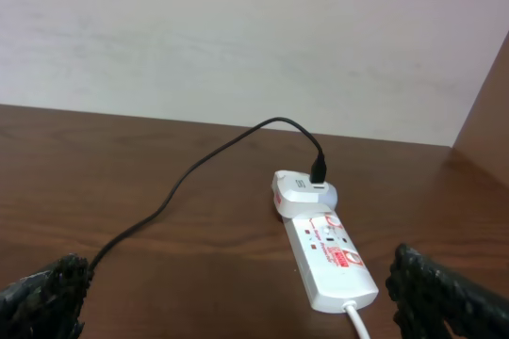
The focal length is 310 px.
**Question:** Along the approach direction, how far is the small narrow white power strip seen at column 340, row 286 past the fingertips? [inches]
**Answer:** 5.2 in

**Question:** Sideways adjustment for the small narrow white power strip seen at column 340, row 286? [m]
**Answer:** Right 0.098 m

